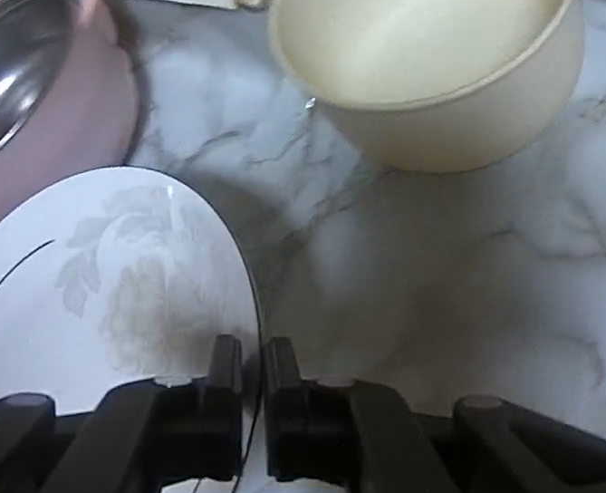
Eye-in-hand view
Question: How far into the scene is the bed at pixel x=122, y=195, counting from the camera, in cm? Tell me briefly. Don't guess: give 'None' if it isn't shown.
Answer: None

Question: From this vantage point, how far off is the spot at x=406, y=453, in cm? Use a full sentence.
Answer: The camera sees the spot at x=406, y=453 at a depth of 7.8cm.

